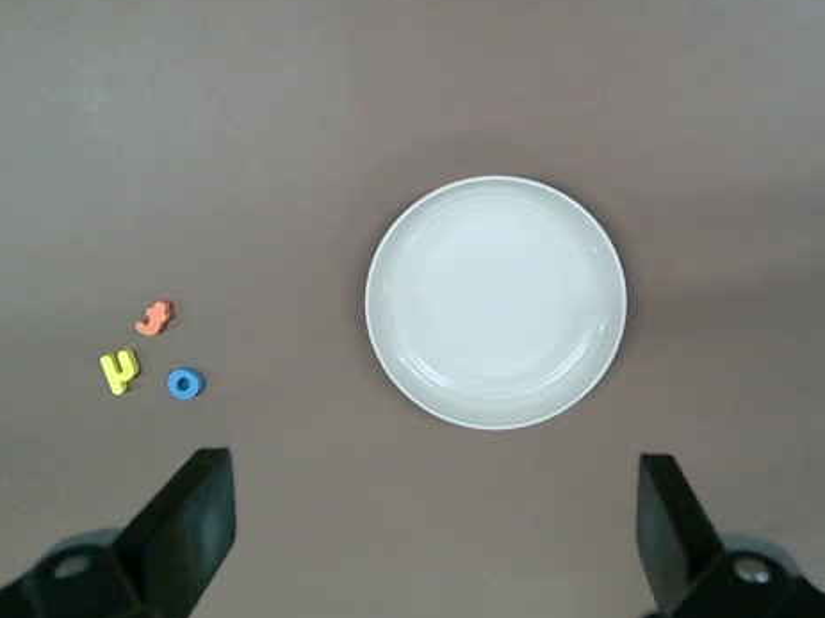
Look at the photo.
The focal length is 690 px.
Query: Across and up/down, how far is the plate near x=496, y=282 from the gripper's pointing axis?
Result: Right: 21 mm, then down: 34 mm
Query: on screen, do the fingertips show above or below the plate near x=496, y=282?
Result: Below
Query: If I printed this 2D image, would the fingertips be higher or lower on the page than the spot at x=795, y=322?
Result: Lower
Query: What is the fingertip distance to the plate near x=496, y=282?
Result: Roughly 376 mm
